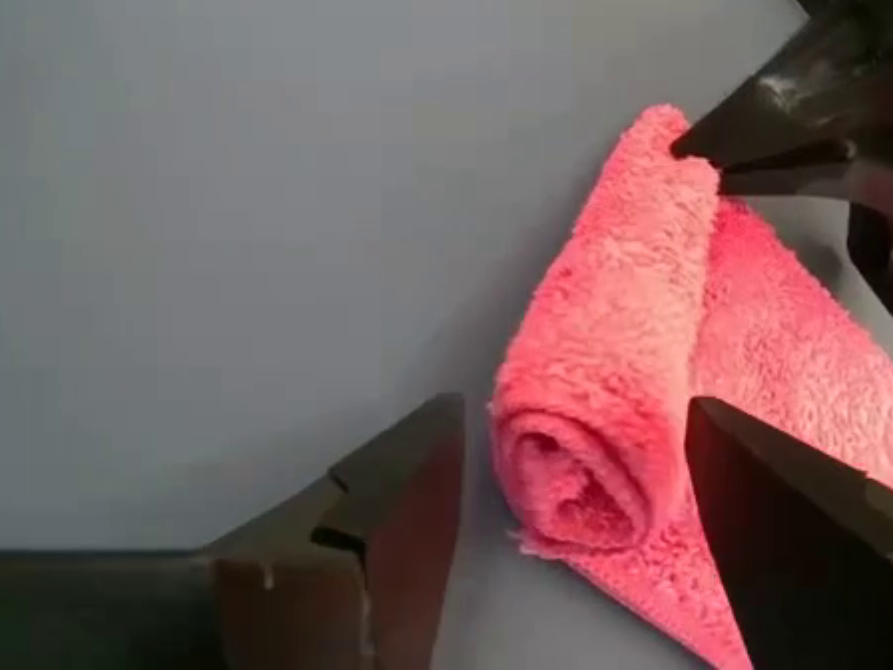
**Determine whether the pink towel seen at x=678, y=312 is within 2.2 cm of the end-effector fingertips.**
No.

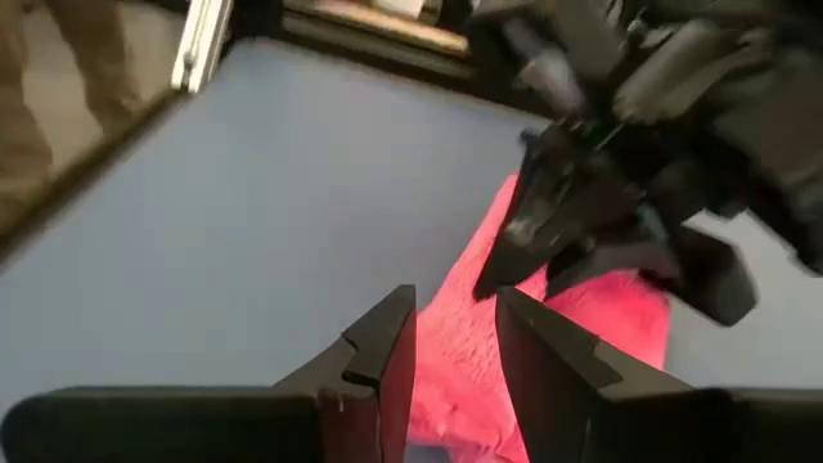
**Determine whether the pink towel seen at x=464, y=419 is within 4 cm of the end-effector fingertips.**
No.

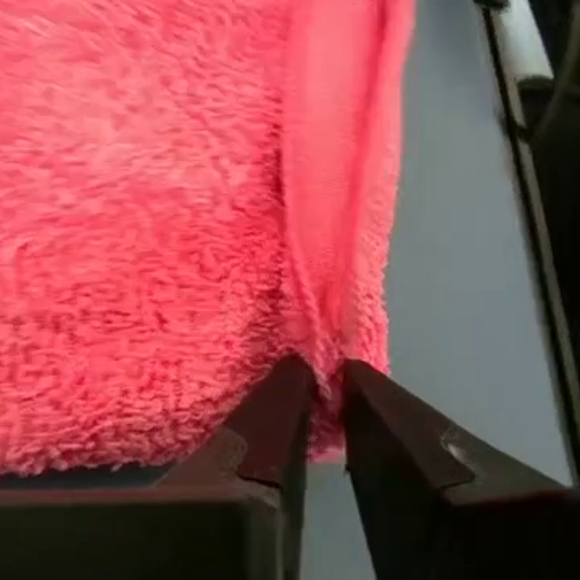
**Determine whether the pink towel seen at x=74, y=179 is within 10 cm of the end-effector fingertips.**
Yes.

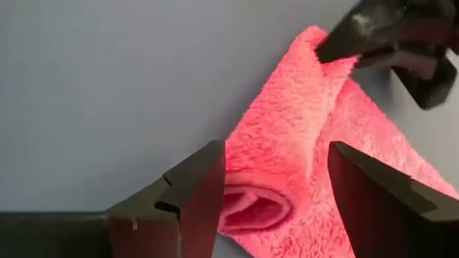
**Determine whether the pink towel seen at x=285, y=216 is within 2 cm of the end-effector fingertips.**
No.

